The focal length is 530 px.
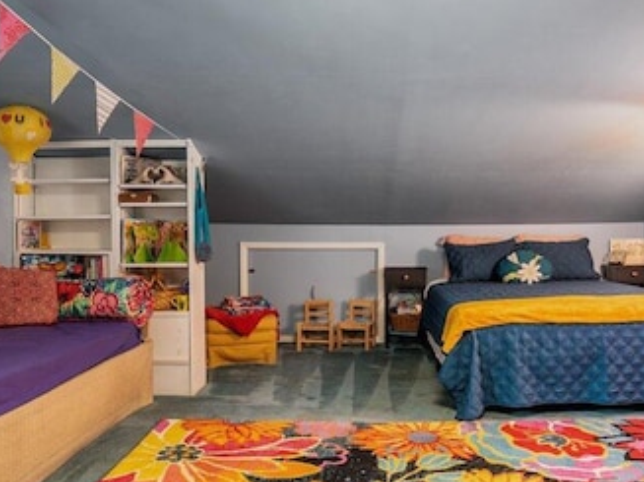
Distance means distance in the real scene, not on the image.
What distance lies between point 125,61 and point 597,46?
231 cm

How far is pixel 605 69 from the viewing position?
2572mm

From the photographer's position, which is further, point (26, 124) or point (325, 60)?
point (26, 124)

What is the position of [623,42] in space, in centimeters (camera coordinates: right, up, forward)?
(142, 94, 235)

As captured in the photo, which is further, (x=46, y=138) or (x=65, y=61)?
(x=46, y=138)

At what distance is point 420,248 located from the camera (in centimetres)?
462

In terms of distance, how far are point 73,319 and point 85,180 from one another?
1002 millimetres

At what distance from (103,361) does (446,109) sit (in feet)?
7.53

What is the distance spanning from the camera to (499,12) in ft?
7.30

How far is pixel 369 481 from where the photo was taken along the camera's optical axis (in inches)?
83.9

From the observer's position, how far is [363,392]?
329 cm

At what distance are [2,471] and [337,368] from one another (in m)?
2.20

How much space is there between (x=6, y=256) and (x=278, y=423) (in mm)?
2184

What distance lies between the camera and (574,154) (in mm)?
3455

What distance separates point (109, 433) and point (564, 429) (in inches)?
89.3

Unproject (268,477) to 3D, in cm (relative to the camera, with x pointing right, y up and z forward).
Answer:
(-20, -95, 220)

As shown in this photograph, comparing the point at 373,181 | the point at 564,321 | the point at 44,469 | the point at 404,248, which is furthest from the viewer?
the point at 404,248

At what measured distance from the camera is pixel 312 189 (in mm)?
4061

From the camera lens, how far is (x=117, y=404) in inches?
114

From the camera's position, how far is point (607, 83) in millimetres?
2689

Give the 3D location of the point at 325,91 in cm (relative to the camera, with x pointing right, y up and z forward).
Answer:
(4, 83, 289)

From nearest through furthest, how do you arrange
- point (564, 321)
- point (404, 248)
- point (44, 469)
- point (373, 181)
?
1. point (44, 469)
2. point (564, 321)
3. point (373, 181)
4. point (404, 248)

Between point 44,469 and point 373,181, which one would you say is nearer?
point 44,469
